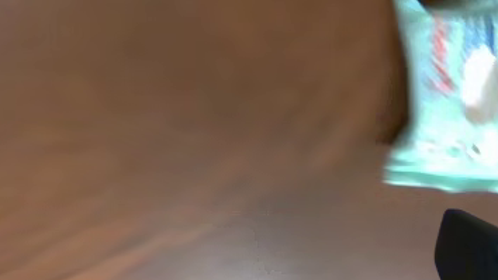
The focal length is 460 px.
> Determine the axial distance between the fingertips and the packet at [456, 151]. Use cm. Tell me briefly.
17.1 cm ahead.
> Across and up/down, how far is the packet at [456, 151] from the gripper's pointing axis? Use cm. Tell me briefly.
Go 16.4 cm to the right and 7.9 cm down.
